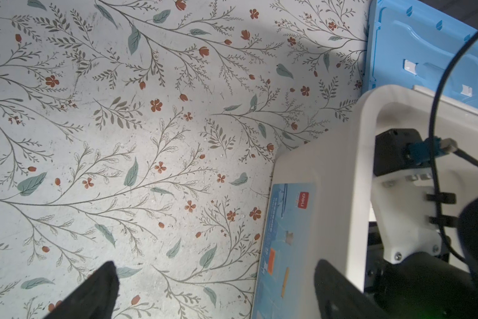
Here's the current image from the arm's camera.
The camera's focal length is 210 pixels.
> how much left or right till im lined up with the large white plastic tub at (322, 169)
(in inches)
3.8 in right
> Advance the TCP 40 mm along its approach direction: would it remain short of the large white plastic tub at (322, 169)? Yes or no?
Yes
